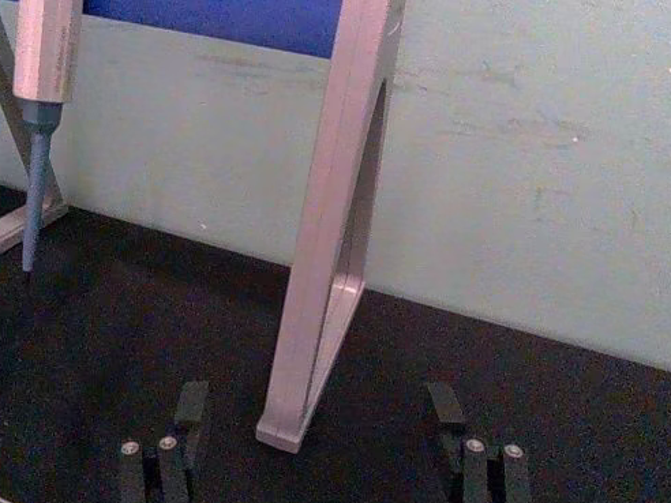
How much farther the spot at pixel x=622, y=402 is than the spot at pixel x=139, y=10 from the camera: 0.124 m.
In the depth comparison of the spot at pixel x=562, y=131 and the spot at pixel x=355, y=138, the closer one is the spot at pixel x=355, y=138.
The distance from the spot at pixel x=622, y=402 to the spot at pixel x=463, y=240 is 0.151 m.
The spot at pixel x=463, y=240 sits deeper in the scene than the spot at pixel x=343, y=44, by 0.177 m.
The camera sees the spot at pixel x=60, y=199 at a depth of 0.461 m.
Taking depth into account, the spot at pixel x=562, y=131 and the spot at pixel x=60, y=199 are 0.408 m apart.
